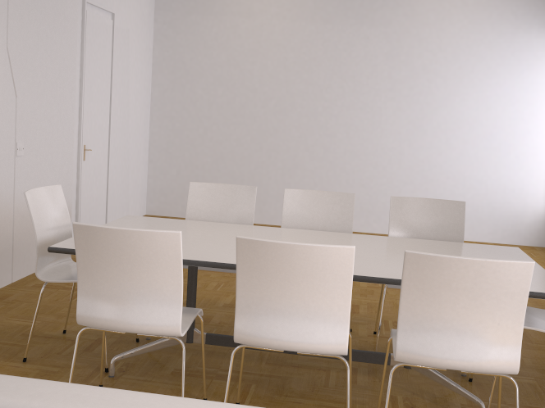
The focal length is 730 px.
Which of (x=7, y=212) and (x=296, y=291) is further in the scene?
(x=7, y=212)

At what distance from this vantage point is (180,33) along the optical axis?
30.5ft

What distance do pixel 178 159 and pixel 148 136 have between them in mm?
502

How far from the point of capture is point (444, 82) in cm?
898

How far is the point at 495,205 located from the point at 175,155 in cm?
405

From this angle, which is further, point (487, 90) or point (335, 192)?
point (487, 90)

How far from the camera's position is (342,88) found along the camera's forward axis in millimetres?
9134

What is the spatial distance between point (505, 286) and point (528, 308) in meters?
1.28

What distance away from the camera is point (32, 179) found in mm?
5798

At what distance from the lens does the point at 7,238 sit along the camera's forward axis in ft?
17.9

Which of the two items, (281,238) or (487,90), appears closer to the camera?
(281,238)

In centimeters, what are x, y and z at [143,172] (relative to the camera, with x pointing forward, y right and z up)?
(938, -168, 41)

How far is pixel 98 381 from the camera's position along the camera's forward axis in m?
3.73

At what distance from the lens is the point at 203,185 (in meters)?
5.03

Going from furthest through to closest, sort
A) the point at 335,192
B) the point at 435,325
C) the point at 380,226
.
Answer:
the point at 380,226 > the point at 335,192 > the point at 435,325

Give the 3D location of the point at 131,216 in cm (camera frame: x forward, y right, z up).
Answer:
(461, -90, -8)

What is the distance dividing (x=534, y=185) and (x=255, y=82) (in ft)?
11.9

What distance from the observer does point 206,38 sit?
9.28 m

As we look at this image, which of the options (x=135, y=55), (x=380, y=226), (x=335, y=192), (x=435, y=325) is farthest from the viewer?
(x=380, y=226)

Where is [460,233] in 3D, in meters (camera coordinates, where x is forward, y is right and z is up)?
(4.77, 1.20, -0.19)

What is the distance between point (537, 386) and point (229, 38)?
628cm

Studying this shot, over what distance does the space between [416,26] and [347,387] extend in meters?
6.73

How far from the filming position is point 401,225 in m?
4.83
